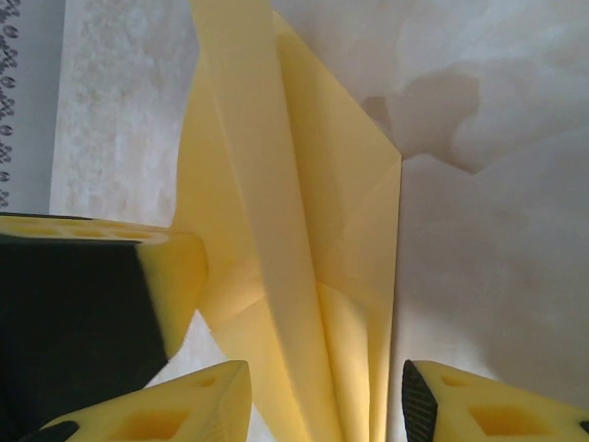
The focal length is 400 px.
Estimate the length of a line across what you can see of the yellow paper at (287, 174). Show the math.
Physical span ~ 15.5 cm
Opposite edges: (273, 433), (295, 34)
Apparent span = sqrt((295 - 273)**2 + (433 - 34)**2) = 400 px
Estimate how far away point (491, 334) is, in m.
0.100
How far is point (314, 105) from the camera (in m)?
0.141
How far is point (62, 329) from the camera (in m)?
0.091
